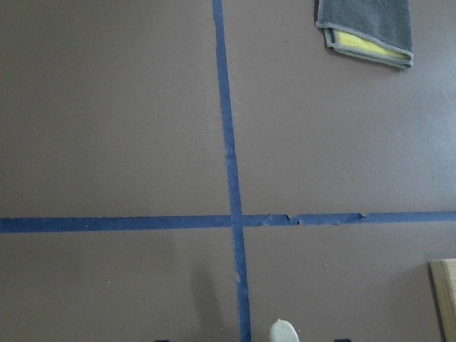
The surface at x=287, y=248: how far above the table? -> 0.000 metres
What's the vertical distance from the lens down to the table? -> 0.253 metres
